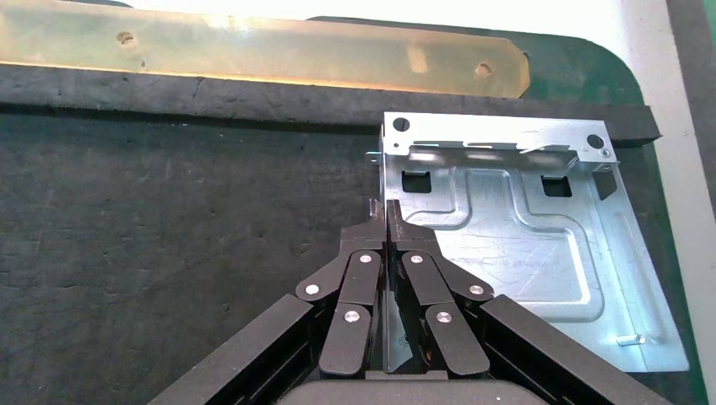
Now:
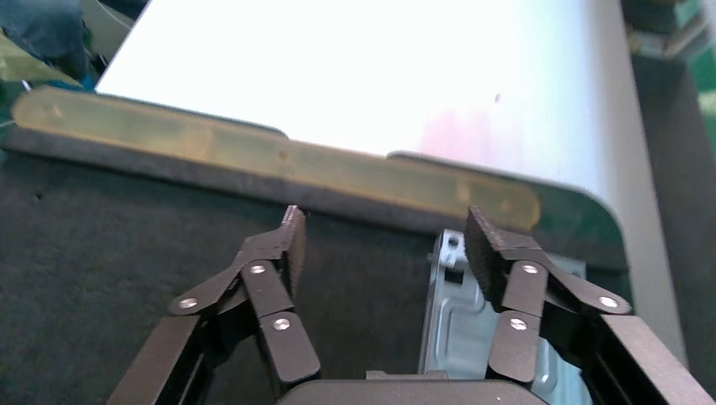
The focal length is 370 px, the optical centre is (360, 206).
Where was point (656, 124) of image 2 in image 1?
out of view
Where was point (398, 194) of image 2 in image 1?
[317, 73]
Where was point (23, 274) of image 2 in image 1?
out of view
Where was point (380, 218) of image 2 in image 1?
[292, 113]
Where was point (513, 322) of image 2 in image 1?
on the gripper
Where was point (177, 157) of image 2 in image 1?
out of view
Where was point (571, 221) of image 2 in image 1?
[572, 80]
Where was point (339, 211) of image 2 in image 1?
[227, 111]
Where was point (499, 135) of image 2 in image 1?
out of view
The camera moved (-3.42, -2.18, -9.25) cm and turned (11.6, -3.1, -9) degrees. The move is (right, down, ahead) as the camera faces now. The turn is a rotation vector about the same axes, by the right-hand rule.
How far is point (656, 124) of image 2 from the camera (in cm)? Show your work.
Same point in image 1: out of view, so can't triangulate
Depth ≈ 42.0 cm
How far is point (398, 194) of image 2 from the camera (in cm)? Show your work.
Same point in image 1: (317, 73)
Lens distortion: small
With the camera's turn undone = (317, 73) rotated by (-11.6, 3.1, 9) degrees = (353, 150)
Parallax in x = 353 - 398 = -45 px
Pixels from centre = 353 - 360 = -7 px
Depth = (focal length · move right - pixels from centre · move ahead) / parallax = (370 · (-3.42) - (-7) · (-9.25)) / (-45) = (-1265.4 - 64.75) / (-45) = -1330.15 / (-45) = 29.6 cm
